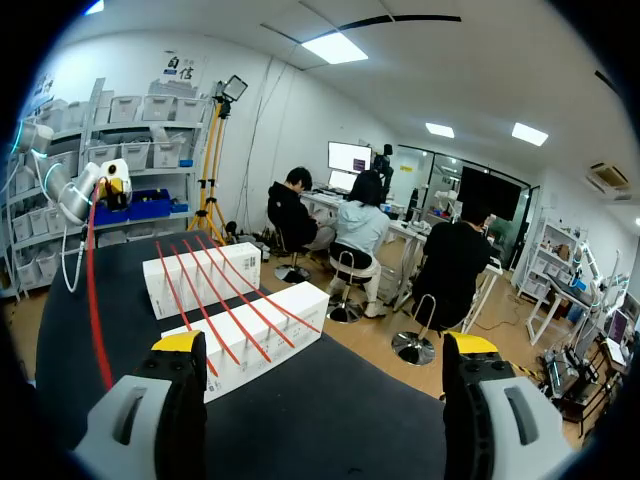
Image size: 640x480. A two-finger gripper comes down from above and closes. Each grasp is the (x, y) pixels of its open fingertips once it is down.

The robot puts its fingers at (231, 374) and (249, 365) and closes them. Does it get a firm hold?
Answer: No

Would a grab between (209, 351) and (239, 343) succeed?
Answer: Yes

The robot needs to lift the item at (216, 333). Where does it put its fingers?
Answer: [[213, 348], [233, 340]]

